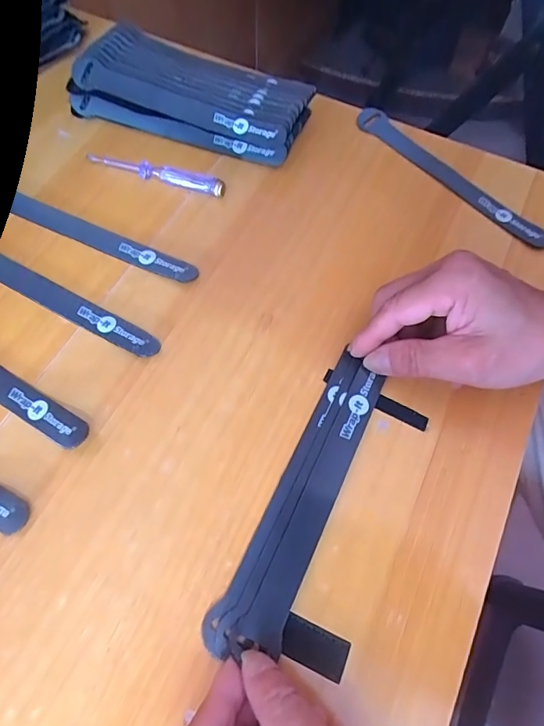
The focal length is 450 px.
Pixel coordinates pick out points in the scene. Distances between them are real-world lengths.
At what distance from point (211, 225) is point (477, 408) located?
0.235m

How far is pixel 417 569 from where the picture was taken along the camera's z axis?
0.249 metres

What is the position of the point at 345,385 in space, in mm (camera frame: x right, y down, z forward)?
(48, 15, 293)

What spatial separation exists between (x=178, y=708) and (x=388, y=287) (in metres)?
0.259

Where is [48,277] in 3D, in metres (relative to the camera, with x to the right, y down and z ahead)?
(-0.164, -0.063, 0.330)

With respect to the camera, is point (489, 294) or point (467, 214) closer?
point (489, 294)

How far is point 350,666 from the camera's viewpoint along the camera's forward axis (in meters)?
0.231

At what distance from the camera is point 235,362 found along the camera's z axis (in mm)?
306

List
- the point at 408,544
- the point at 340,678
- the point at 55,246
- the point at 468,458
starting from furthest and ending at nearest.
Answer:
the point at 55,246
the point at 468,458
the point at 408,544
the point at 340,678

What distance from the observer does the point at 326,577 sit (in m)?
0.248

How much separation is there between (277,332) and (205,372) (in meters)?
0.058

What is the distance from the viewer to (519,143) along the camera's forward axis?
1.224m

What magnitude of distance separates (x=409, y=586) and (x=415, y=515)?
38 millimetres

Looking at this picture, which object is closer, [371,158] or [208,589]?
[208,589]

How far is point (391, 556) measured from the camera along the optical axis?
25.0 centimetres

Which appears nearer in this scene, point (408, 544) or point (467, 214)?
point (408, 544)

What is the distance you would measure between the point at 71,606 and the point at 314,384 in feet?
0.616

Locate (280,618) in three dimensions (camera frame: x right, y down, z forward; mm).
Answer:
(5, 136, 240)

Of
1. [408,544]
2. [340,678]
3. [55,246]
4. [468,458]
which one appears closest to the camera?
[340,678]

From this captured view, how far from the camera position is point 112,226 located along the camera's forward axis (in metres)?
0.353

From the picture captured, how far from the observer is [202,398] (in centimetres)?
29.2

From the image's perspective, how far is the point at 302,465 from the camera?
0.273 meters

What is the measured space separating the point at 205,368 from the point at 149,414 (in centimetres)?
4.7
